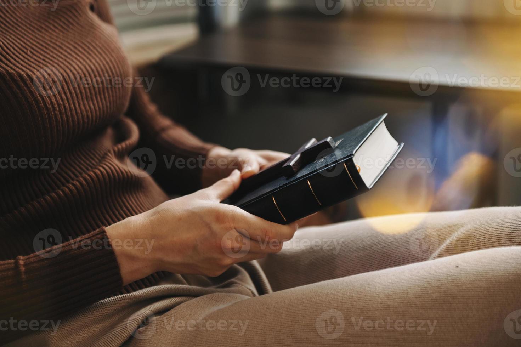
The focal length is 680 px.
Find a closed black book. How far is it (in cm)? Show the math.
Position in the image: (320, 175)
Edges: (226, 203), (395, 141)
Span in pixels = sqrt((395 - 226)**2 + (203 - 141)**2) = 180 px
True span ~ 15.5 cm
Distance from the camera = focal length * true span / span in pixels = 680 * 15.5 / 180 = 58.6 cm
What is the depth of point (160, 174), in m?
0.802
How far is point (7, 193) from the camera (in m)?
0.615
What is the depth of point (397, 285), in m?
0.548
